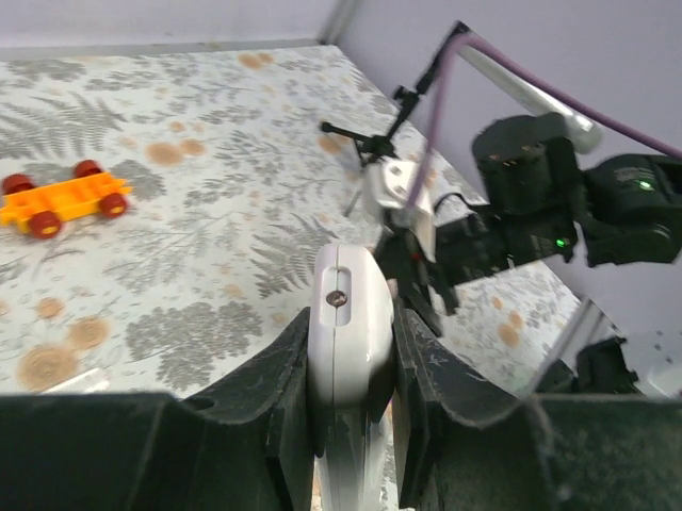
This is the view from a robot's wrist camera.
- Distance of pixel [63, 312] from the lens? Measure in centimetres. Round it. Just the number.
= 41
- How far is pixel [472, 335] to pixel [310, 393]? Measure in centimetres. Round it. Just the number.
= 57
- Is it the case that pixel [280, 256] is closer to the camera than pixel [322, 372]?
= No.
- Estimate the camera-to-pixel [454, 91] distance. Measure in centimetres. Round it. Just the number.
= 85
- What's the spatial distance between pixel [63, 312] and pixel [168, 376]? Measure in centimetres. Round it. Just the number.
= 11
